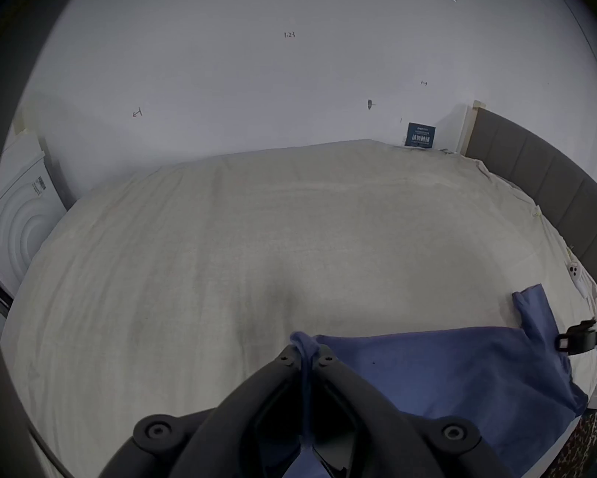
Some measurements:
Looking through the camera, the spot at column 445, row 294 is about 0.27 meters away.
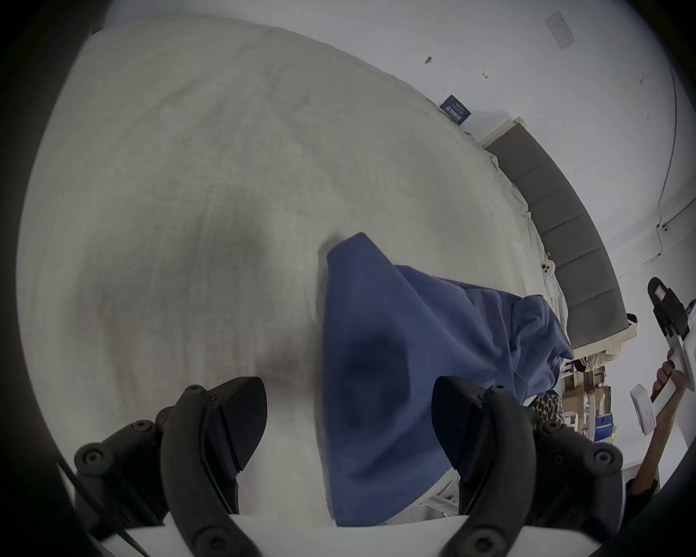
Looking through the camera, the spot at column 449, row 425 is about 0.08 meters away.
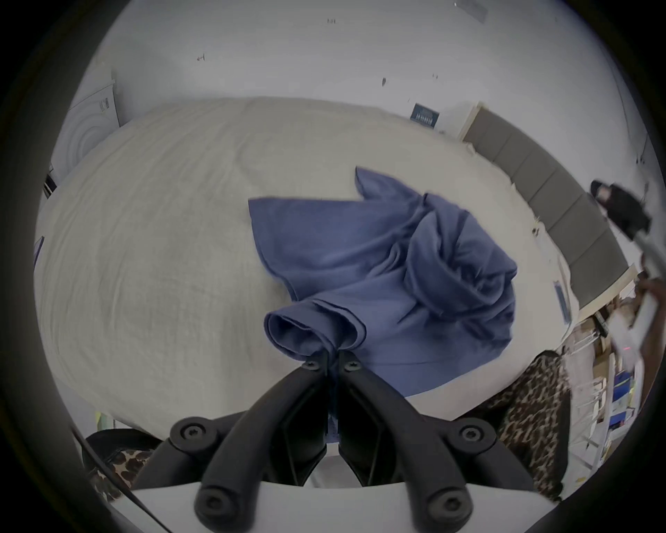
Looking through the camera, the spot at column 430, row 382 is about 0.17 meters away.
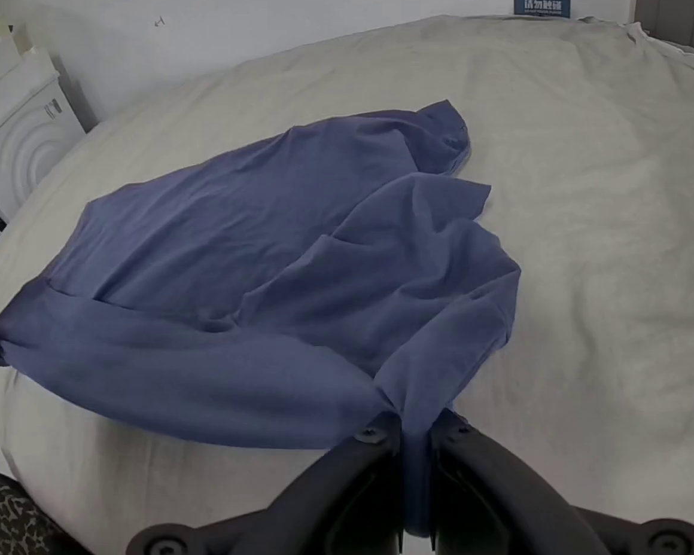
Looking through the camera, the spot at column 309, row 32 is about 0.90 meters away.
